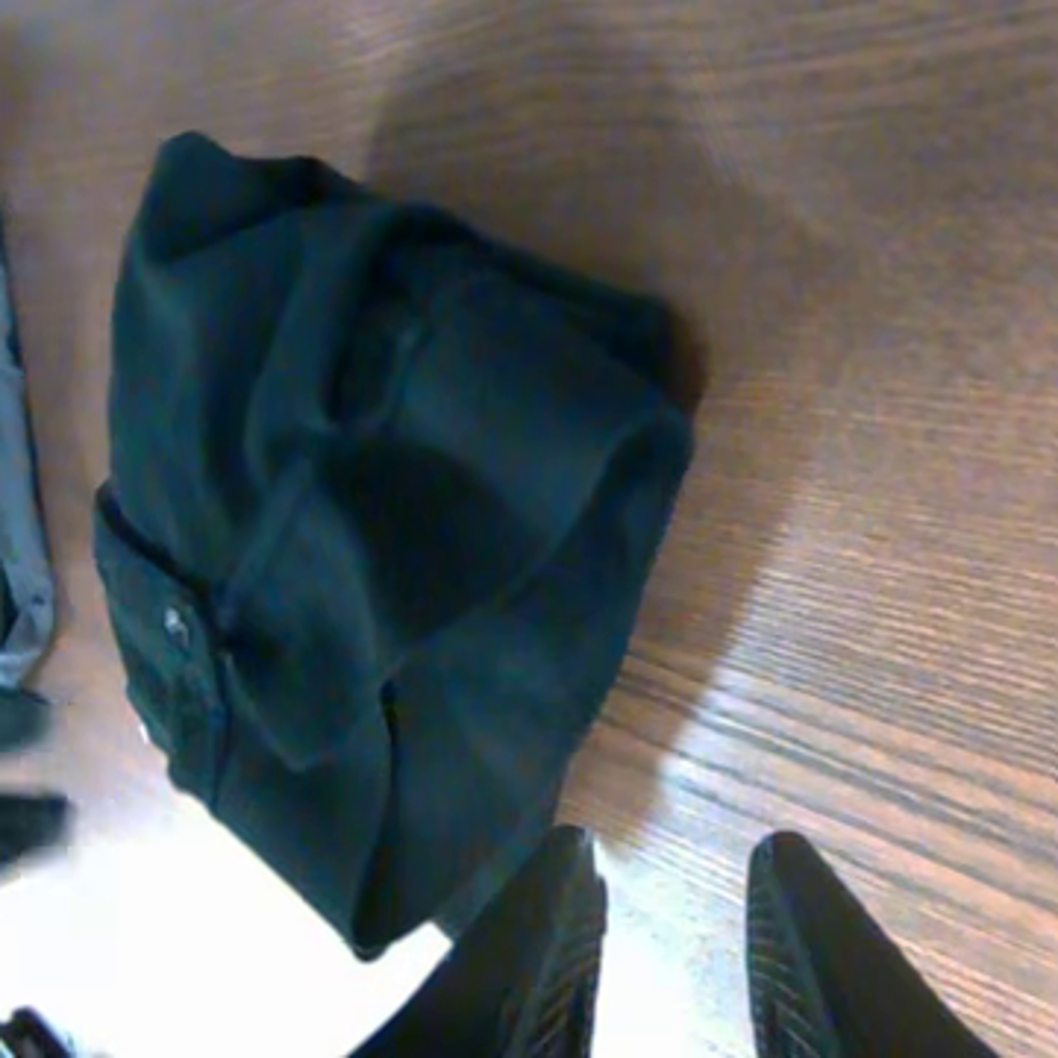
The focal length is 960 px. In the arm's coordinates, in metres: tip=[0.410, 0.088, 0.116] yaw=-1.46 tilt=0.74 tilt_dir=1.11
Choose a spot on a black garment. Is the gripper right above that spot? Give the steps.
Black garment: pixel (389, 504)
Where the gripper would land: (1047, 672)
Error right in the picture ≈ -0.149 m
Error up in the picture ≈ 0.032 m
Picture right, in the arm's axes = (cos(yaw), sin(yaw)) = (cos(-1.46), sin(-1.46)) = (0.111, -0.994)
Picture up, in the arm's axes = (-sin(yaw), cos(yaw)) = (0.994, 0.111)
Move = error right × picture right + error up × picture up = -0.149 × (0.111, -0.994) + 0.032 × (0.994, 0.111) = (0.015, 0.152) m
Target = tip + move = (0.410, 0.088) + (0.015, 0.152) = (0.425, 0.240) m
Distance to move = √(0.015² + 0.152²) = 0.153 m
Lined up (within 0.02 m)? 0.153 ≥ 0.02, so no
